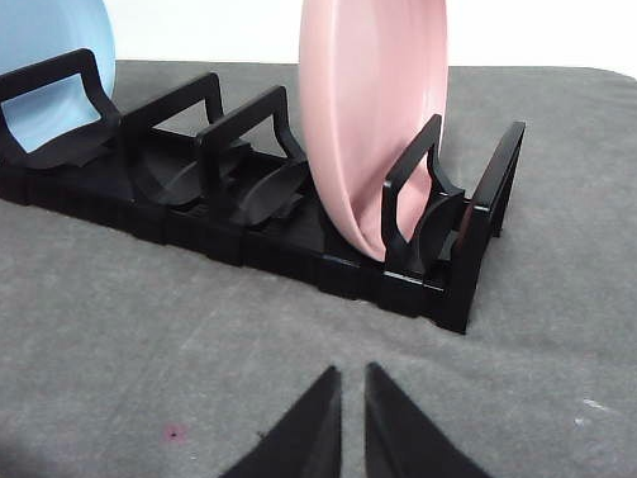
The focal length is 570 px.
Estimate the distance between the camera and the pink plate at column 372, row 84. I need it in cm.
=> 35.1 centimetres.
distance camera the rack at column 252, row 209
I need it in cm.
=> 36.7 centimetres.
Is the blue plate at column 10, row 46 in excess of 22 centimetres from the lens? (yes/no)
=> Yes.
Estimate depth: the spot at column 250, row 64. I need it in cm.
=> 69.0 centimetres.
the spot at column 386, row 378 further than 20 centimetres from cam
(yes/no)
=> No.
